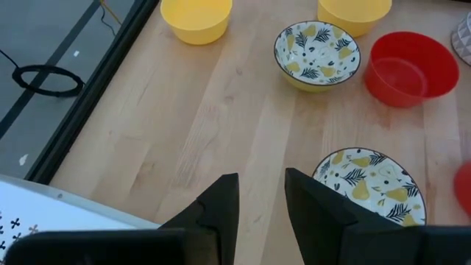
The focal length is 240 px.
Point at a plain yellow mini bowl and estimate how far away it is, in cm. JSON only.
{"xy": [196, 18], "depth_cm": 44.0}
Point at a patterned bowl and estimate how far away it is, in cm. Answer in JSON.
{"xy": [357, 171], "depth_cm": 30.0}
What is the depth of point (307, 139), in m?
0.34
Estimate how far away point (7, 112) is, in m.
1.39
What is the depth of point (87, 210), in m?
0.18
